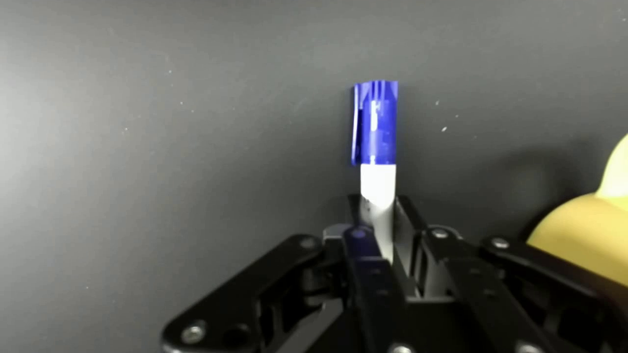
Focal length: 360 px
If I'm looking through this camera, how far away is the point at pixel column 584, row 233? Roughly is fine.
15 centimetres
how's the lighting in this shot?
It's uneven, with a bright glare on the left side of the dark surface.
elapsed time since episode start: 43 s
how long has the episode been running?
It has been running for 43 s.
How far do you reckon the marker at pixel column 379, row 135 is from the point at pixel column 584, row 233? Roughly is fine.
10 centimetres
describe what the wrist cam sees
A black gripper is at the white end of a blue-capped marker over a dark grey surface, with a yellow object partly visible at the right.
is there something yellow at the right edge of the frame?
Yes, there is.
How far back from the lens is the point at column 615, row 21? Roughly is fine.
17 centimetres
